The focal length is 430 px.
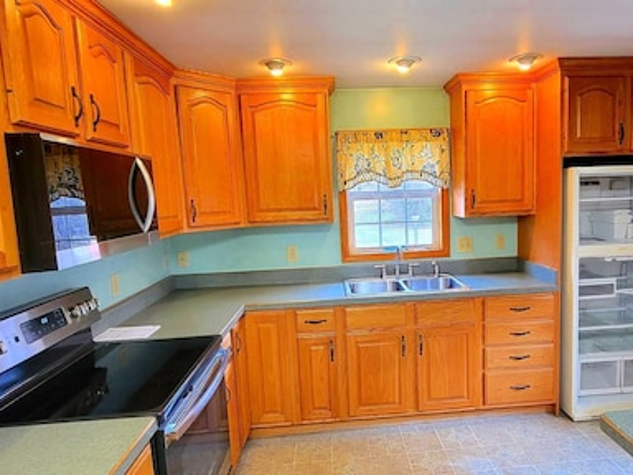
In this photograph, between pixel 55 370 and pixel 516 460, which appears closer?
pixel 55 370

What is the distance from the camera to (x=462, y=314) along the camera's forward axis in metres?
2.67

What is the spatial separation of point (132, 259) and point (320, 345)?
1217 mm

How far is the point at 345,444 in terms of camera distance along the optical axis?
263 cm

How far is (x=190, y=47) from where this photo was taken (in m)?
2.25

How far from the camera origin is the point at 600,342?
2811 millimetres

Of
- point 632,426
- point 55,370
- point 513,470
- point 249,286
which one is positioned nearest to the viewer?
point 632,426

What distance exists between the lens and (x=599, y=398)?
8.64 ft

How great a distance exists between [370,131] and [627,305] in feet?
7.36

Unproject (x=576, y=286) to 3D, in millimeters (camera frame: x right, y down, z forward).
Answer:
(1629, 304, 2523)

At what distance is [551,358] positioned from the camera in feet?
8.76

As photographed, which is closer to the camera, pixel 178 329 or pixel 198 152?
pixel 178 329

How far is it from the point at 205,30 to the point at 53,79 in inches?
29.9

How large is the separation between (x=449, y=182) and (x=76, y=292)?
2353 millimetres

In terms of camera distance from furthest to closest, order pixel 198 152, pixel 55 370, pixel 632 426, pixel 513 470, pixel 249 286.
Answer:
pixel 249 286, pixel 198 152, pixel 513 470, pixel 55 370, pixel 632 426

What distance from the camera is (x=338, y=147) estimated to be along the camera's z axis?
10.1ft

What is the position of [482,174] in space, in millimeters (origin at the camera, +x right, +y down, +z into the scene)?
(1129, -431, 2807)

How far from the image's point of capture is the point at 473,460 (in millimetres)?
2334

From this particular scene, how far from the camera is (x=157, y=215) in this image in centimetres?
220

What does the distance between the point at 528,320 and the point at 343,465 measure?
1.44 meters

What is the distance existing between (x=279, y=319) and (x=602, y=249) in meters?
2.05

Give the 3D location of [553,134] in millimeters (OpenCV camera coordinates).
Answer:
(1491, -649, 2551)

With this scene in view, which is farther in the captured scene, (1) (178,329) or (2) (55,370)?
(1) (178,329)
